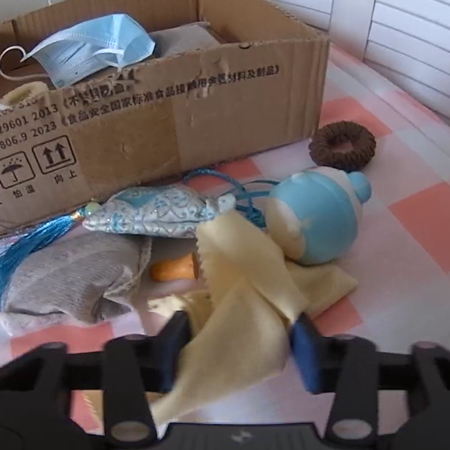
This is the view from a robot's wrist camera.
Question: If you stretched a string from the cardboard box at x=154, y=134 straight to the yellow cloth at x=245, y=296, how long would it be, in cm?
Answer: 10.6

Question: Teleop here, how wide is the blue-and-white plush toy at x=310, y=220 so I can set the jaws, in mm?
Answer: 44

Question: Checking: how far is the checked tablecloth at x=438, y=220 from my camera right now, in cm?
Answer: 20.7

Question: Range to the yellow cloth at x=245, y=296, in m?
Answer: 0.138

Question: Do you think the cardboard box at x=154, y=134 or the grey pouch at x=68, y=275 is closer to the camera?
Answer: grey pouch

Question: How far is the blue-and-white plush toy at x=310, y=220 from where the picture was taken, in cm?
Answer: 16.0

